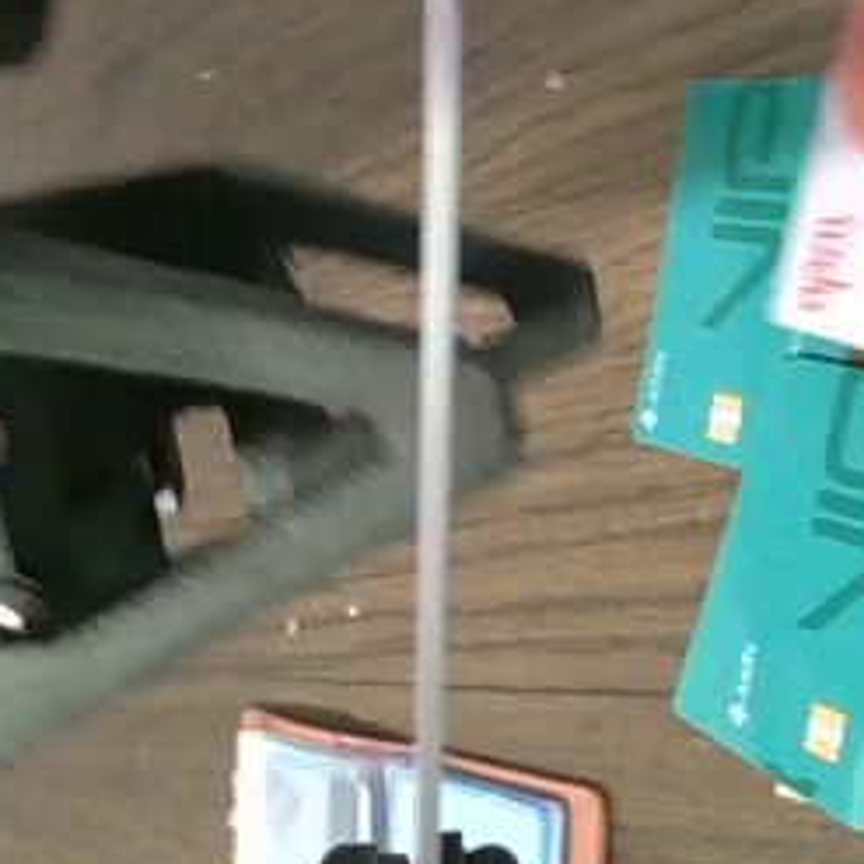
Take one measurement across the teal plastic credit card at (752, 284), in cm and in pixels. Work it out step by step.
True span: about 8.6 cm
Edge pixels: (722, 463), (787, 80)
Span in the image = sqrt((787 - 722)^2 + (463 - 80)^2) = 388 px
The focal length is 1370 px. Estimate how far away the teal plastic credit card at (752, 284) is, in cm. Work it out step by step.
Distance = focal length * true span / span in the image = 1370 * 8.6 / 388 = 30.4 cm
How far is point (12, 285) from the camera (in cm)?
15.6
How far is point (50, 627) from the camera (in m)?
0.170
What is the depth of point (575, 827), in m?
0.334
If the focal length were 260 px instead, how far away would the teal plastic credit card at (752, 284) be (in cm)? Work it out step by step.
Distance = focal length * true span / span in the image = 260 * 8.6 / 388 = 5.8 cm
